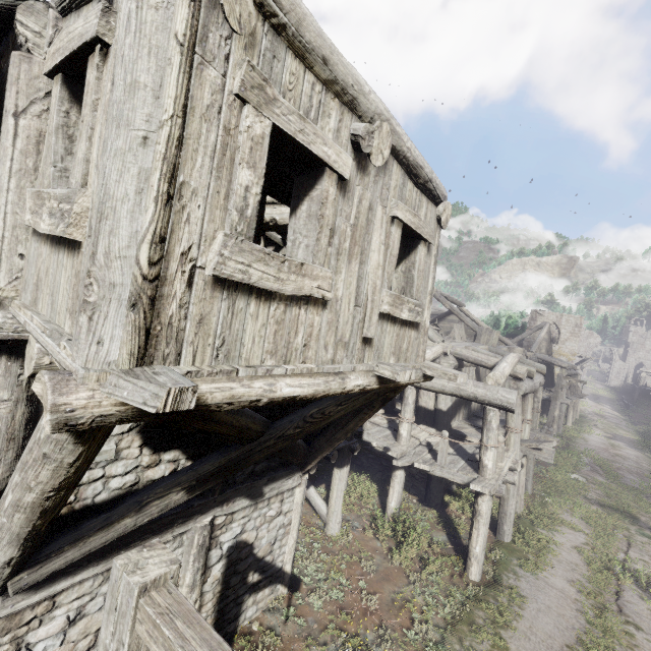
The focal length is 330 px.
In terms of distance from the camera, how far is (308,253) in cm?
305

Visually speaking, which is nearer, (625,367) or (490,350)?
(490,350)

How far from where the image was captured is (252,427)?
394cm

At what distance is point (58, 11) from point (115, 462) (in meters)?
4.72

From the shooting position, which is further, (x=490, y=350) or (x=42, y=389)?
(x=490, y=350)

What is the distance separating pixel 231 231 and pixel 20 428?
9.85 ft

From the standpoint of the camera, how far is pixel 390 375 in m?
3.95

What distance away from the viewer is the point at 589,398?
152ft

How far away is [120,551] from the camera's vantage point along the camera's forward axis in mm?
4121

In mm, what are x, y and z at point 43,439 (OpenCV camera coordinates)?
(-1745, 707, 2012)

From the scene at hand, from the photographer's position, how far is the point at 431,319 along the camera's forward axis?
26375mm

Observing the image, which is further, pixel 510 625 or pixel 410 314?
pixel 510 625

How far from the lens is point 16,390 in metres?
3.10

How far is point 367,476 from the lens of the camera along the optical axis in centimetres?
1258

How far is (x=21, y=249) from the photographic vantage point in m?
3.01

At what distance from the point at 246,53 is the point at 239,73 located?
0.70 ft

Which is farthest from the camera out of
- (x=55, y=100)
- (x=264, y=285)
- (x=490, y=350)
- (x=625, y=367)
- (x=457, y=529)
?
(x=625, y=367)

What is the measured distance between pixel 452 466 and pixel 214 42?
32.9 feet

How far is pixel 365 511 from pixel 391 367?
8.24 m

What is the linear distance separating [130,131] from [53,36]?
2395 mm

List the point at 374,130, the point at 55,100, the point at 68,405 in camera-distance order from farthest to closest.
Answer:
the point at 374,130 > the point at 55,100 > the point at 68,405

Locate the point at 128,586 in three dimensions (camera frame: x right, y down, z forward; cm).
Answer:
(-115, 153, 191)

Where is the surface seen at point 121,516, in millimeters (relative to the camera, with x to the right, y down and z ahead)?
(-2203, 2060, 3516)
